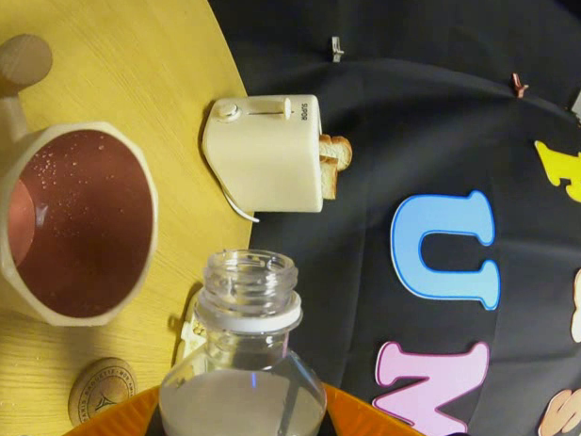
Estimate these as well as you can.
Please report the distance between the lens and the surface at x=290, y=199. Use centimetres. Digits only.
47.7
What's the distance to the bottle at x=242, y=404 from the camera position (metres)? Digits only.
0.080
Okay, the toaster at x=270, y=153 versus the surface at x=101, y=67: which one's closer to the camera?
surface at x=101, y=67
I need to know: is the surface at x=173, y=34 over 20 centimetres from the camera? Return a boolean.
true
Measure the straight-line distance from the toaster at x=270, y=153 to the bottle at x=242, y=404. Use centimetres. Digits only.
33.8
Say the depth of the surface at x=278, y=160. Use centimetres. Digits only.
38.6
